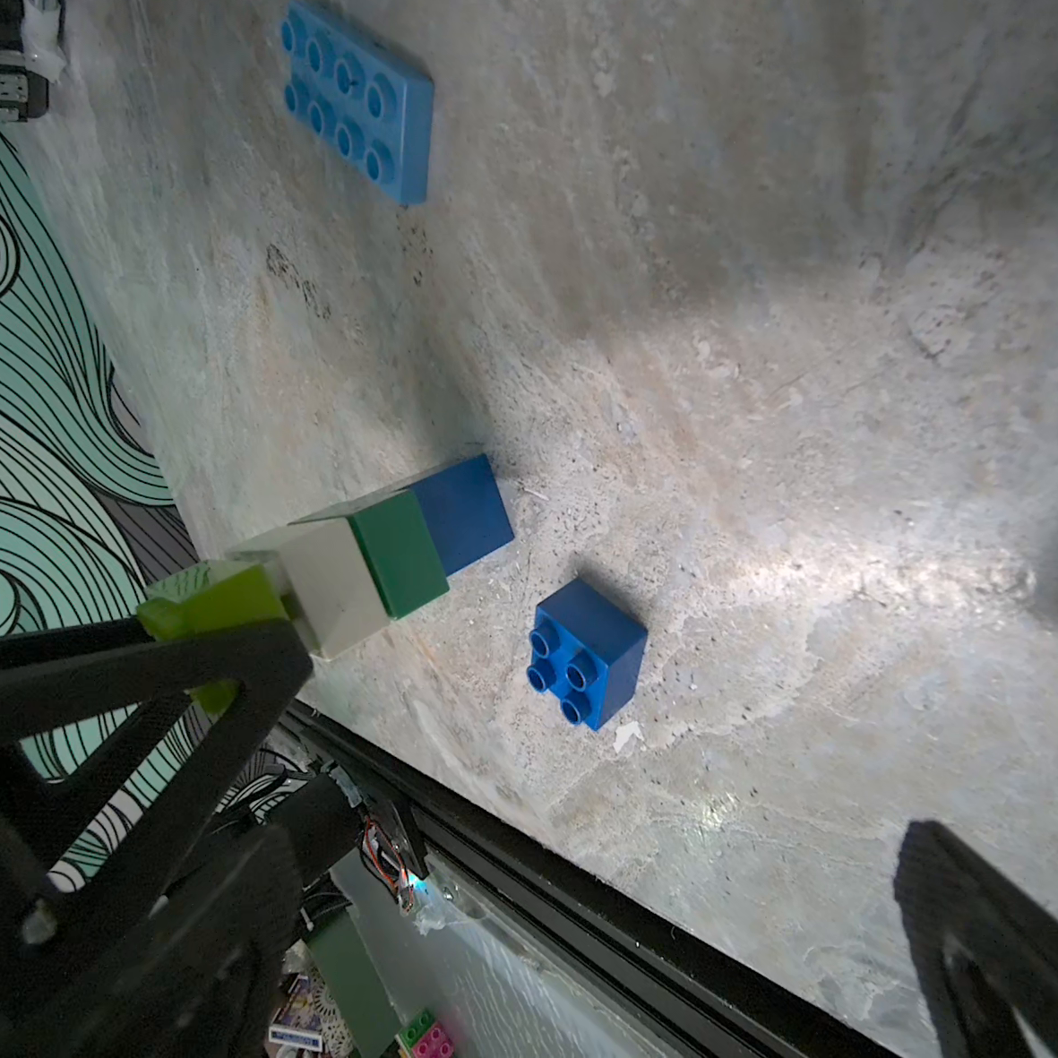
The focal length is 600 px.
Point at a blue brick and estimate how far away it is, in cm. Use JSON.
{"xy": [585, 641], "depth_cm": 18.4}
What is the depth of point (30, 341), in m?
0.601
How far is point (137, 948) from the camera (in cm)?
7.1
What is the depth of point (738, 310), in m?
0.133
